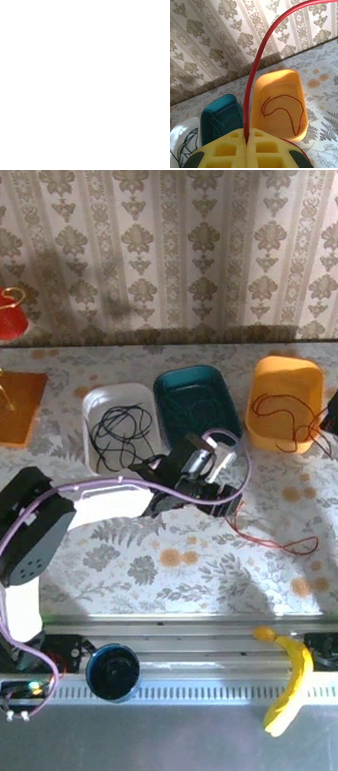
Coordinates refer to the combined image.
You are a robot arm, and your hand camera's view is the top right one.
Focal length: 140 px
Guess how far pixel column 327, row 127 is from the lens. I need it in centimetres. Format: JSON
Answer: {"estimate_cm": 38.7}
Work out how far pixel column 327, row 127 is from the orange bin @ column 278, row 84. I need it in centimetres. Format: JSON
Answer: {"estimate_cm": 21.9}
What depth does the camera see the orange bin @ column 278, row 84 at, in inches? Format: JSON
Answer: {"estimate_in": 21.1}
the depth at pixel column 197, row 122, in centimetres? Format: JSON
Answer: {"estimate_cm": 54.3}
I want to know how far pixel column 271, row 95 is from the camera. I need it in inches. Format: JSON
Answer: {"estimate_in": 20.6}
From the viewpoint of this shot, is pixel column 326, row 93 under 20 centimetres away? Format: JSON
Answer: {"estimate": false}
